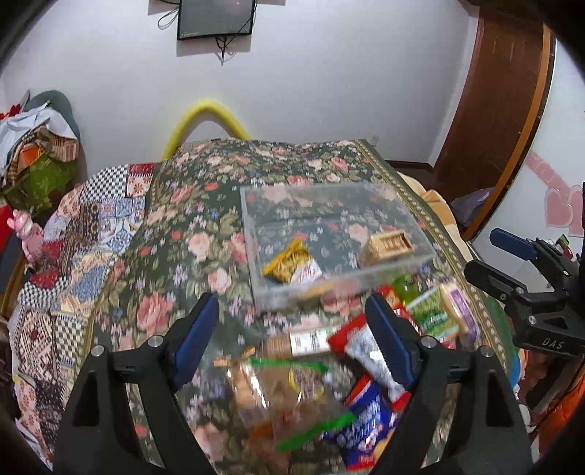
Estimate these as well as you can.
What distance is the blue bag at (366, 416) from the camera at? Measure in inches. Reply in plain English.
The blue bag at (366, 416) sits 6.1 in from the camera.
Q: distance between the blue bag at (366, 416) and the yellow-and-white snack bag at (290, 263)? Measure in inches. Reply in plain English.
The distance separating the blue bag at (366, 416) and the yellow-and-white snack bag at (290, 263) is roughly 8.2 in.
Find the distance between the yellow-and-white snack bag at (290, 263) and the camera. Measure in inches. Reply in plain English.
The distance between the lens and the yellow-and-white snack bag at (290, 263) is 11.5 in.
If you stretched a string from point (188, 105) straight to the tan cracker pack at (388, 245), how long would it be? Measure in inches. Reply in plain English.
distance from point (188, 105) to the tan cracker pack at (388, 245) is roughly 52.1 in
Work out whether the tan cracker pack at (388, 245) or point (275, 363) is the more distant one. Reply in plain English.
Out of the tan cracker pack at (388, 245) and point (275, 363), the one further from the camera is the tan cracker pack at (388, 245).
